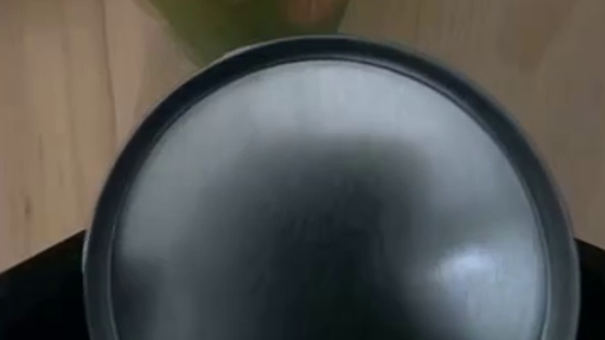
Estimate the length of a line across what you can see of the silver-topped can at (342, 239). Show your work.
True span: about 6.9 cm
Endpoints: (85, 239), (572, 239)
Span in pixels = 572 - 85 = 487 px
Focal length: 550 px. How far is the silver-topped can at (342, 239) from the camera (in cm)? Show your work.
Depth = focal length * true span / span in pixels = 550 * 6.9 / 487 = 7.8 cm
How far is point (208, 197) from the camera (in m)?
0.08
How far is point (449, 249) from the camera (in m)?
0.08
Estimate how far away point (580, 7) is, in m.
0.17
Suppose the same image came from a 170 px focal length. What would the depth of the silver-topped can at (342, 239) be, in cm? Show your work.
Depth = focal length * true span / span in pixels = 170 * 6.9 / 487 = 2.4 cm
